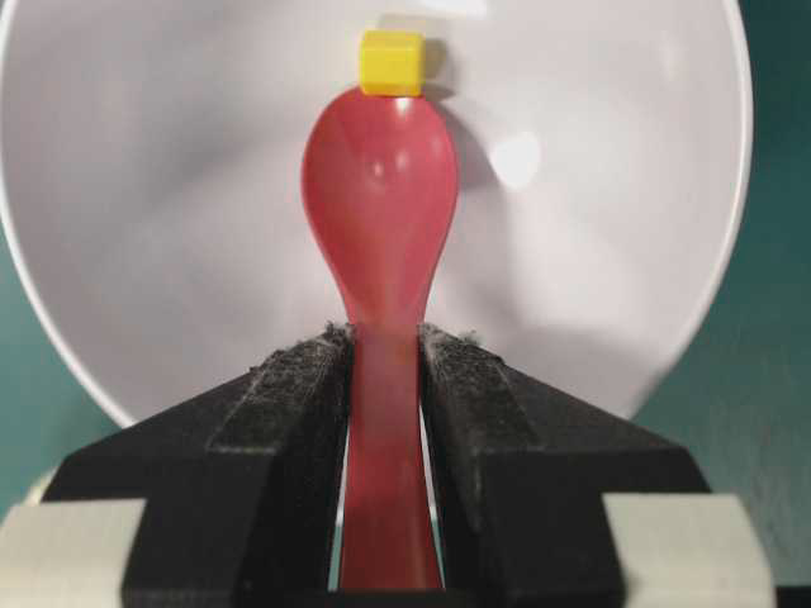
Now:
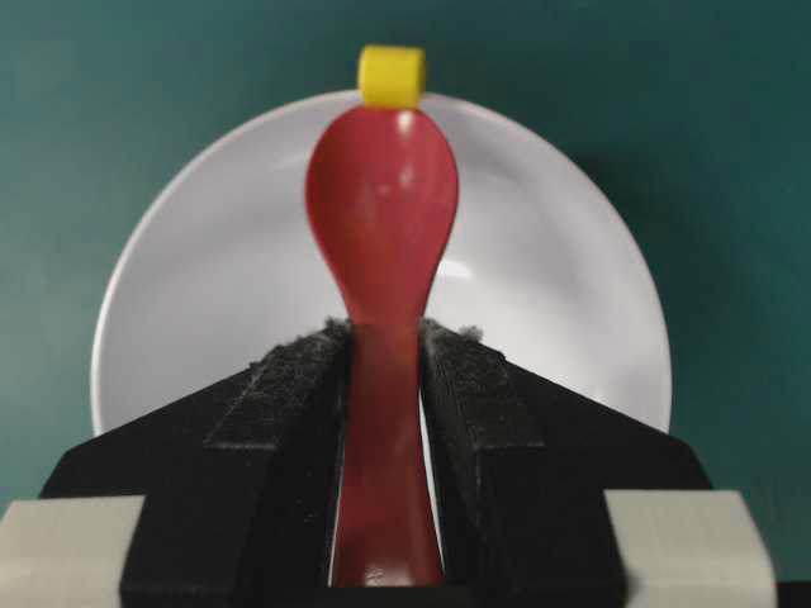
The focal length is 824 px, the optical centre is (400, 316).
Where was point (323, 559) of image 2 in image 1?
moved
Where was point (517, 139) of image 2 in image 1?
out of view
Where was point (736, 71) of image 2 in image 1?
out of view
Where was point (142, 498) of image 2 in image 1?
on the gripper
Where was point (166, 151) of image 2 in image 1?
out of view
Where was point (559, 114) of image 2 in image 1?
out of view
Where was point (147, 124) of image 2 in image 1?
out of view
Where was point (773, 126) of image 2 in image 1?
out of view
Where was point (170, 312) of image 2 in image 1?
[86, 64]
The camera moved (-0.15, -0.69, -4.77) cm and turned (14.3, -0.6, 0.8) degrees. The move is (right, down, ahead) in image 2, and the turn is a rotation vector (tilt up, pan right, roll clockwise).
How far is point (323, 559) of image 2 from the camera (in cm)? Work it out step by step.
Match in image 1: it moved, so can't triangulate
Estimated depth ≈ 13.1 cm
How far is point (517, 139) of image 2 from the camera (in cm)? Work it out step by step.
Match in image 1: out of view, so can't triangulate
Estimated depth ≈ 21.5 cm
